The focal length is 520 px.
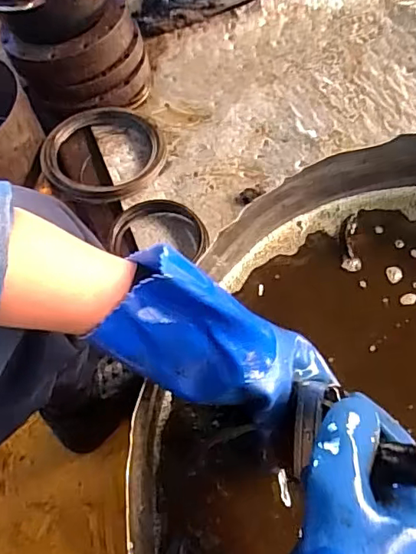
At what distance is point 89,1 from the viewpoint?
2.887 feet

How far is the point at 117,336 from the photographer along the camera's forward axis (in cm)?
36.4

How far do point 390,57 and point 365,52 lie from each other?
2.11 inches

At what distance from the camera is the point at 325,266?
53.0cm

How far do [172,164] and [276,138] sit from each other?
205mm

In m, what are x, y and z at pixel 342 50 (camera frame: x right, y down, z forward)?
(0.285, -0.481, 1.092)

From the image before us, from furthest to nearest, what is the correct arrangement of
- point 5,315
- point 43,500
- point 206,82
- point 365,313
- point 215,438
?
point 206,82 → point 43,500 → point 365,313 → point 215,438 → point 5,315

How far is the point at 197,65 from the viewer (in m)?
1.059

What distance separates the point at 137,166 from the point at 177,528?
25.64 inches

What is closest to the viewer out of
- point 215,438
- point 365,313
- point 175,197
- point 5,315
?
point 5,315

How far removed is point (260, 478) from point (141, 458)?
0.342ft

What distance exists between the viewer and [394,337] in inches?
19.42

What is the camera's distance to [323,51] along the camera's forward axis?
1.091 meters

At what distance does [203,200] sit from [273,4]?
0.524m

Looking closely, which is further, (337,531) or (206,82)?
(206,82)

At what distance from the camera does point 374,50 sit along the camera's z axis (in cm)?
109.9

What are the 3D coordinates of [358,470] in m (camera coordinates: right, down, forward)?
(0.086, 0.111, 0.304)

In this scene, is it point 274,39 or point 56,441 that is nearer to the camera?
point 56,441

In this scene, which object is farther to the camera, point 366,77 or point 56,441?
point 366,77

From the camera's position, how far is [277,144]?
961 millimetres

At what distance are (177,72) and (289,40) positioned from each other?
0.255m

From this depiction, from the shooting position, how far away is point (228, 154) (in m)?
0.955

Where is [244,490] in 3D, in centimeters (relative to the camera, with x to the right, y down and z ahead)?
(3.0, 17.7, 44.0)
